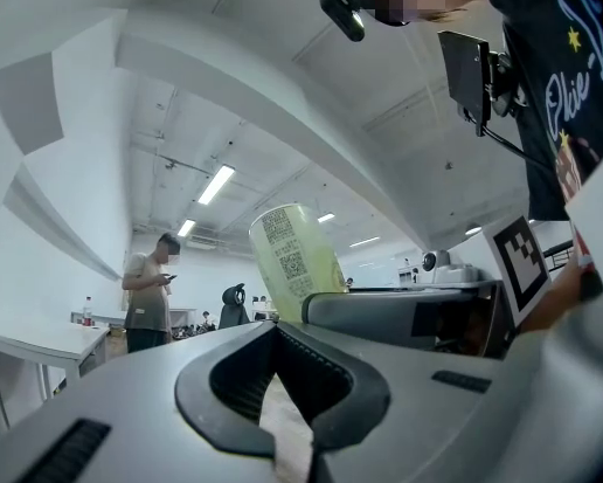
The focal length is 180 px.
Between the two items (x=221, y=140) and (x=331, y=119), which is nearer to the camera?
(x=331, y=119)

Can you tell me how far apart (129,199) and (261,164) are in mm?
3005

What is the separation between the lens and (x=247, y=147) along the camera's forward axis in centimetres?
257.0

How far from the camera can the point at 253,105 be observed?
0.882 m

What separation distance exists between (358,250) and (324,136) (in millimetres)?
5723

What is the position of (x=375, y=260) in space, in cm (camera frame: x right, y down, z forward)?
(259.0, 65.6, 602.1)

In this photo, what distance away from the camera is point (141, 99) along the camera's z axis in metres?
1.212

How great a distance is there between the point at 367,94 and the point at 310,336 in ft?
9.148

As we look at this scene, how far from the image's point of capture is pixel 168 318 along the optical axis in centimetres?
109.1

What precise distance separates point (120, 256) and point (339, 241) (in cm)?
667.3

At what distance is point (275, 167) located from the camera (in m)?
3.140

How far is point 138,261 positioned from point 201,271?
4493mm

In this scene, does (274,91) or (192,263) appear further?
(192,263)

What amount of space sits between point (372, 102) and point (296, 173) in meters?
1.854

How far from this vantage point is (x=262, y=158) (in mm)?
2861

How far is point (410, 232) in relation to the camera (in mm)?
3373

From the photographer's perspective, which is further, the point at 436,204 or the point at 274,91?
the point at 436,204

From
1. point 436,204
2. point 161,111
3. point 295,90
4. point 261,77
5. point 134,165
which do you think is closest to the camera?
point 261,77

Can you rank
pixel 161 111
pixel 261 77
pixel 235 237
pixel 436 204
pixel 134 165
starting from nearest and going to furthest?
pixel 261 77, pixel 161 111, pixel 134 165, pixel 436 204, pixel 235 237

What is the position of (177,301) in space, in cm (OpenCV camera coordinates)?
(-355.9, 179.4, 423.6)

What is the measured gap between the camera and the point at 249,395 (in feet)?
0.242

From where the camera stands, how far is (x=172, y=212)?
3.937 meters

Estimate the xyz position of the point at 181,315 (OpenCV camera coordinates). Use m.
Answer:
(-3.421, 2.213, 4.231)
